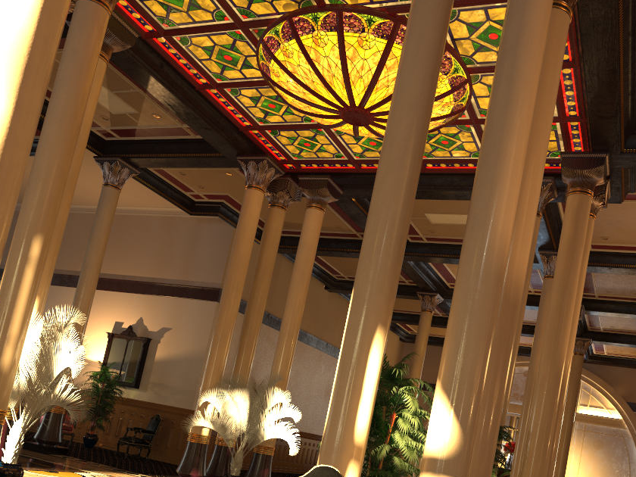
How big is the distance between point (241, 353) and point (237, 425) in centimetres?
150

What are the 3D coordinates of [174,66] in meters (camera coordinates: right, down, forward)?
(-2.11, -2.44, 10.43)

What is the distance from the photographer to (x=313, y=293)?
2051cm

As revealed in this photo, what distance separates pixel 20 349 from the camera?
6857 millimetres

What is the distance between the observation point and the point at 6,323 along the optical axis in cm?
677

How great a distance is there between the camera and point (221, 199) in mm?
15882

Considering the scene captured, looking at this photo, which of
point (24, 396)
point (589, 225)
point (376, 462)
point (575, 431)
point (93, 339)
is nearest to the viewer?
point (376, 462)

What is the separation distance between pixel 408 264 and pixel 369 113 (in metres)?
7.87

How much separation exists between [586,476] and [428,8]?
870 inches

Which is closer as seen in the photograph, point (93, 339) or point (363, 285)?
point (363, 285)

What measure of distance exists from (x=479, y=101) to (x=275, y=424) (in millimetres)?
5860

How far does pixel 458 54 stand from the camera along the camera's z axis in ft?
28.3

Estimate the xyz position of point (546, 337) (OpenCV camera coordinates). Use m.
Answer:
(3.23, 1.36, 9.03)

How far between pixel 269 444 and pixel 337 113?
18.4 ft

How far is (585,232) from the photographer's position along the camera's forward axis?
30.9 ft

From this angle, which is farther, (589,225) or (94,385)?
(94,385)

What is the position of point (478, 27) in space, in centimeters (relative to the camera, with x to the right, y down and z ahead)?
(183, -239, 813)

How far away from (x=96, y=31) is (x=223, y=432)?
6342 millimetres

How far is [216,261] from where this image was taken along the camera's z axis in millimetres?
16599

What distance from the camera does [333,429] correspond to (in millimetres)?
4807

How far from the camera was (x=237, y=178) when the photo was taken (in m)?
14.4

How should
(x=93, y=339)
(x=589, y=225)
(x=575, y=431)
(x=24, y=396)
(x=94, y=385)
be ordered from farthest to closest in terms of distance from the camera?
(x=575, y=431), (x=93, y=339), (x=94, y=385), (x=589, y=225), (x=24, y=396)

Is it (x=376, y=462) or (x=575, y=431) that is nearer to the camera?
(x=376, y=462)
